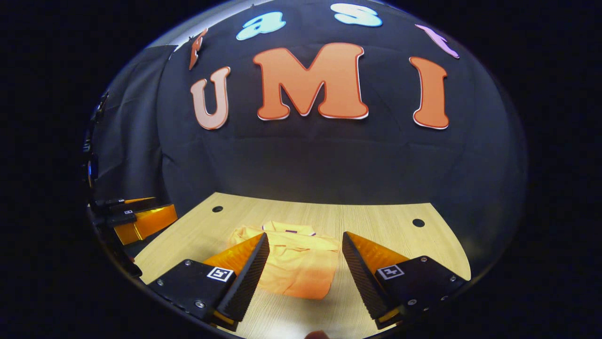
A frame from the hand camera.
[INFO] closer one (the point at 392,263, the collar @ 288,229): The point at 392,263.
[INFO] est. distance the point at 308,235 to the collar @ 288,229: 3.1 inches.
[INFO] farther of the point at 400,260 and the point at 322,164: The point at 322,164.
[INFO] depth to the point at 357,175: 19.9 inches.
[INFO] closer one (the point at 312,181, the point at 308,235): The point at 308,235.
